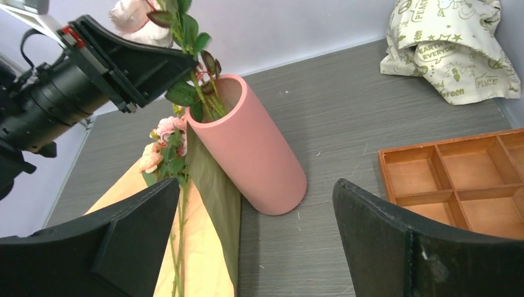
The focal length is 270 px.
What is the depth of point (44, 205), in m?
0.832
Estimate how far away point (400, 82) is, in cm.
58.4
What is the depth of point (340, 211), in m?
0.136
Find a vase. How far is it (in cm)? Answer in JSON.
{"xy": [243, 139], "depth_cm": 33.7}
